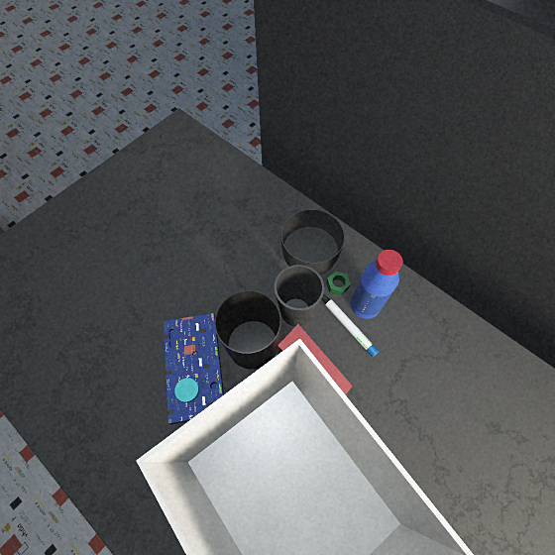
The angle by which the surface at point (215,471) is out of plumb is 90 deg.
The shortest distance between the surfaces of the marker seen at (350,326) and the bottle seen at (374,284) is 15 millimeters.
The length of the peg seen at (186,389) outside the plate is 10 millimeters.
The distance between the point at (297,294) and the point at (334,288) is 58 millimeters.
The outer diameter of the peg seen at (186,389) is 32 millimeters.
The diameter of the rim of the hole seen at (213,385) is 10 millimeters.
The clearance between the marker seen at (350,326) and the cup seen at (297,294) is 20 millimeters.
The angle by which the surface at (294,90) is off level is 90 deg.
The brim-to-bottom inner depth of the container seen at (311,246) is 45 millimeters.
